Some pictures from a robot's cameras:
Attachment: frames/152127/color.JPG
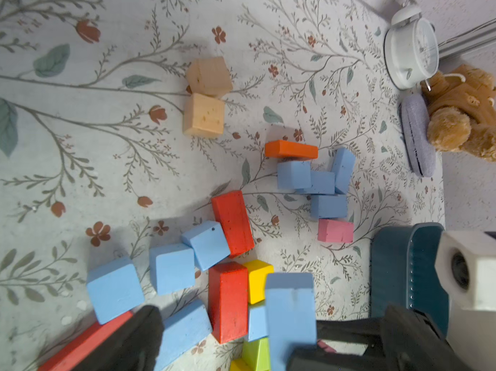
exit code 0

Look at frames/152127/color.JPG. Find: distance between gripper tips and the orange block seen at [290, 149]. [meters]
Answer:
~0.206 metres
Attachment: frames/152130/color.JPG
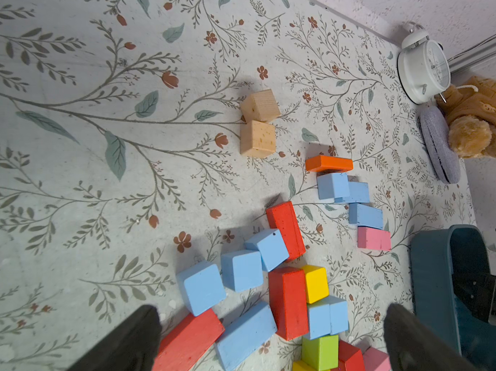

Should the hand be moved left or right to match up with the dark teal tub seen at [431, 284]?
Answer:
Right
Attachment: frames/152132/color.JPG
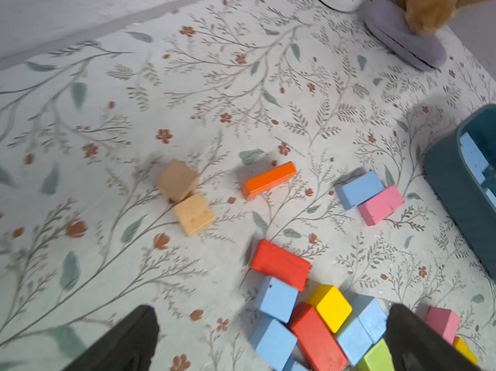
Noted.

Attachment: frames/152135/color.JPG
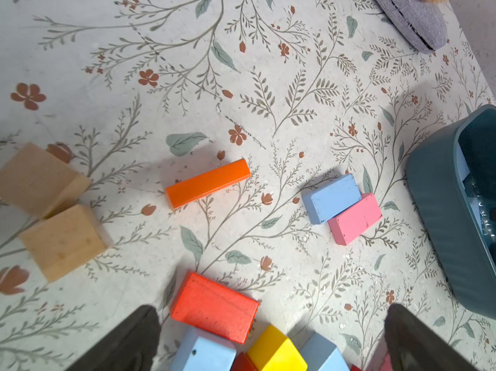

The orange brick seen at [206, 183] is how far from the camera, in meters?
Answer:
~0.177 metres
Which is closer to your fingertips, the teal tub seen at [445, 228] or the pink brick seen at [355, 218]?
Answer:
The pink brick
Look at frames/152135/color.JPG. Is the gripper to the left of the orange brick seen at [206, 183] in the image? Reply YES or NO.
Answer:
NO
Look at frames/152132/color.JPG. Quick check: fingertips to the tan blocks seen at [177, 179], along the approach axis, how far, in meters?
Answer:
~0.152 metres
